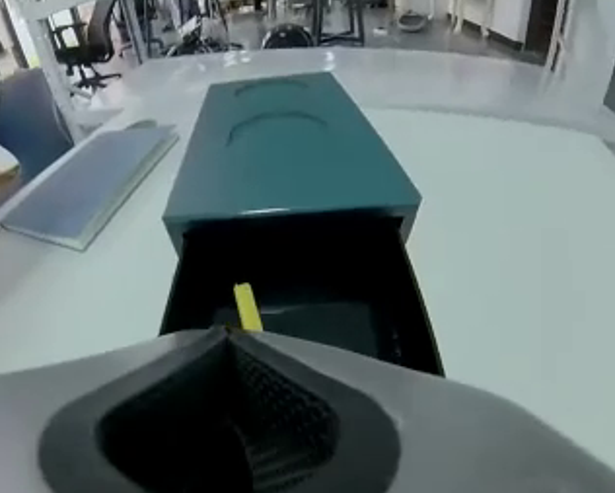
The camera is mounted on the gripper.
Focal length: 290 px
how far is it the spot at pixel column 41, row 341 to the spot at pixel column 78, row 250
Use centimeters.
The actual distance between the spot at pixel column 41, row 341 and the spot at pixel column 78, row 250 is close to 9.0 cm.
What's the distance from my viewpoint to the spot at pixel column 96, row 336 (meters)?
The distance between the lens and the spot at pixel column 96, row 336 is 0.169 m.
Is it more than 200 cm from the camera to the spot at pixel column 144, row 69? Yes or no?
no
